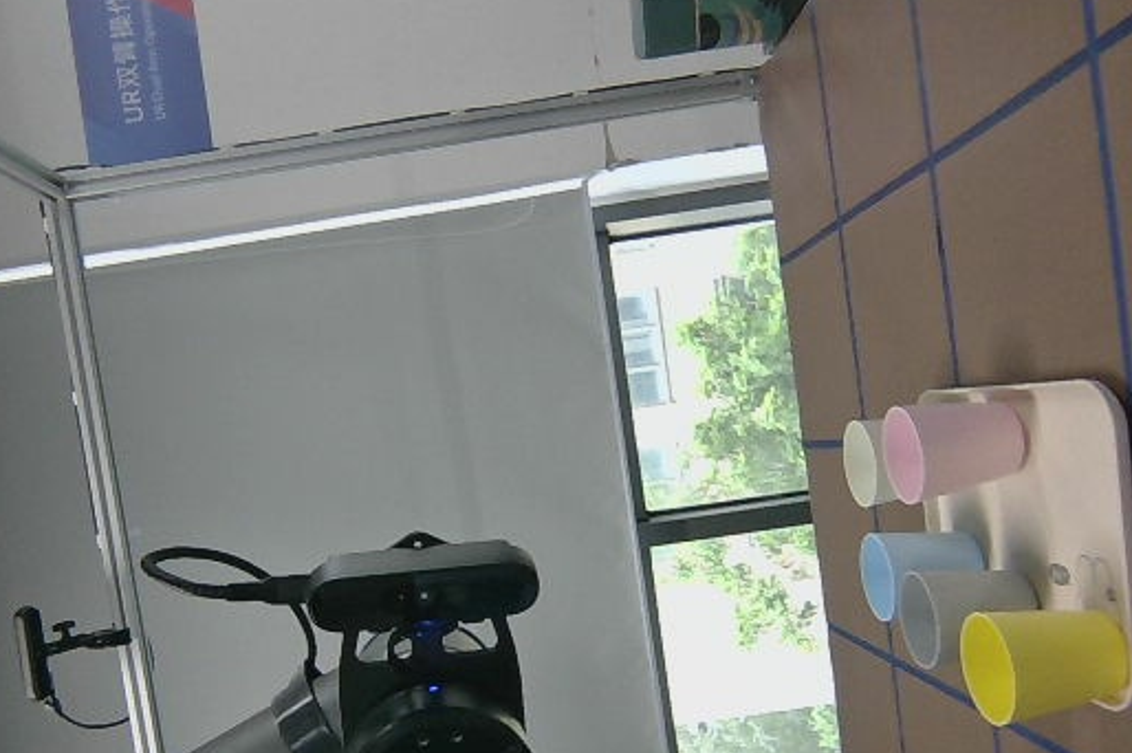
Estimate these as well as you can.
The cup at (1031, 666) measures 6.5 cm across.
